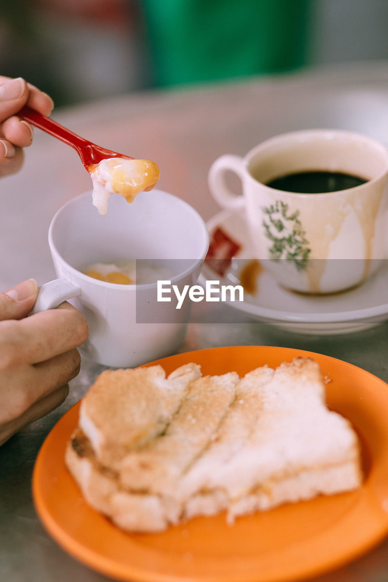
<question>What's the real length of the black coffee at pixel x=315, y=182, longest dimension?
A: 0.11 metres
B: 0.02 metres
C: 0.03 metres
D: 0.06 metres</question>
<answer>D: 0.06 metres</answer>
<question>Before I go further, how long is the toast sandwich at pixel x=208, y=444?
A: 0.17 metres
B: 0.24 metres
C: 0.08 metres
D: 0.12 metres</question>
<answer>D: 0.12 metres</answer>
